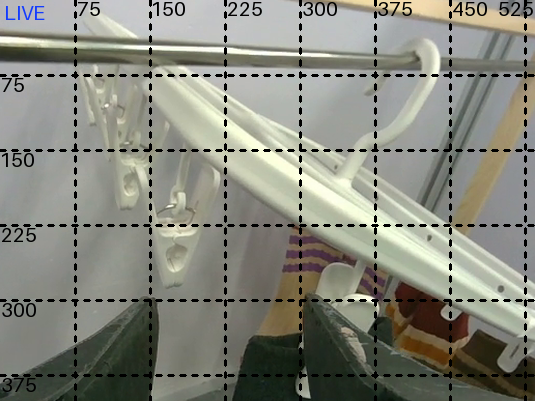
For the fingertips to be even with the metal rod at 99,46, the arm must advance 0.09 meters.
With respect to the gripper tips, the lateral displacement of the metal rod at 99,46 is 0.05 meters to the left.
